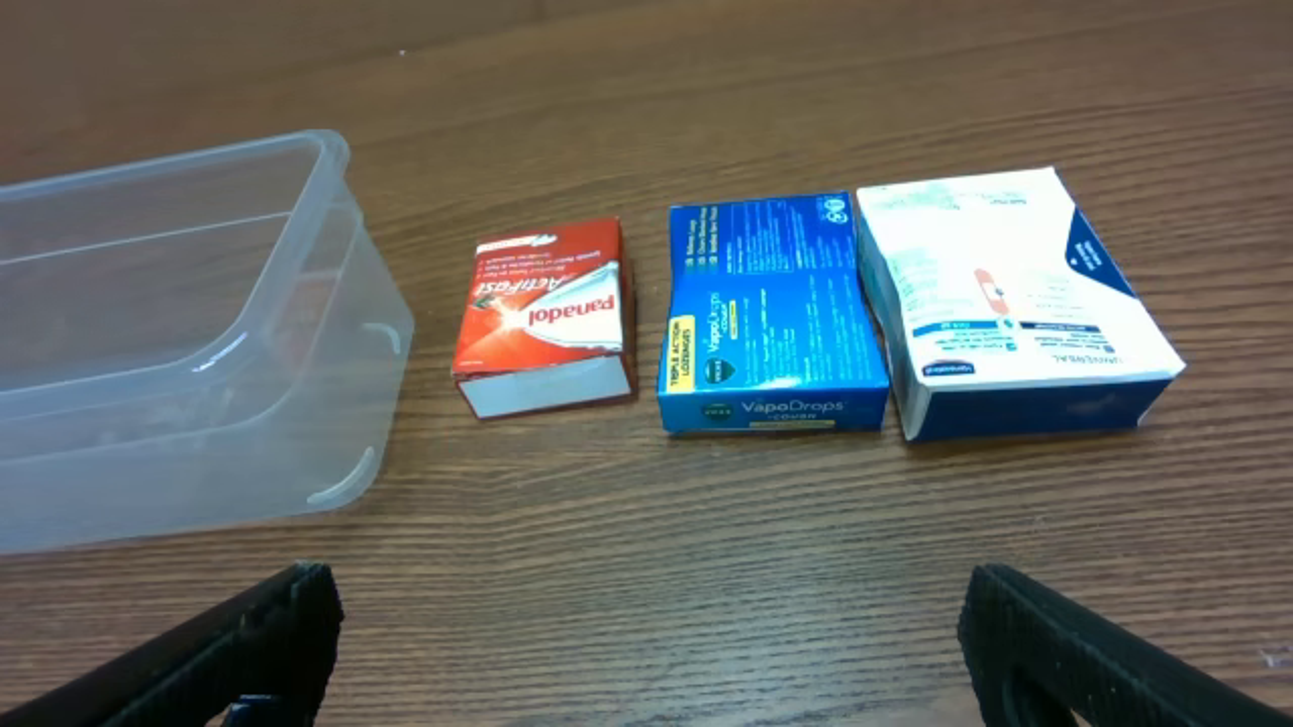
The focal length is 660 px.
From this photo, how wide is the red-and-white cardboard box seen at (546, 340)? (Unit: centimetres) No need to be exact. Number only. 7
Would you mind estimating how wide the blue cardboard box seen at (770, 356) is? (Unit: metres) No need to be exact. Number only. 0.07
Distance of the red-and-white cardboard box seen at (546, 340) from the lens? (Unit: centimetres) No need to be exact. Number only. 27
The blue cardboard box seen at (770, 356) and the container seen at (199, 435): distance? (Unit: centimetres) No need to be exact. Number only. 20
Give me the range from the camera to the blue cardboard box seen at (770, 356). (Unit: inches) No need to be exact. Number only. 9
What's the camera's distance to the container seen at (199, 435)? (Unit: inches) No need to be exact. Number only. 8
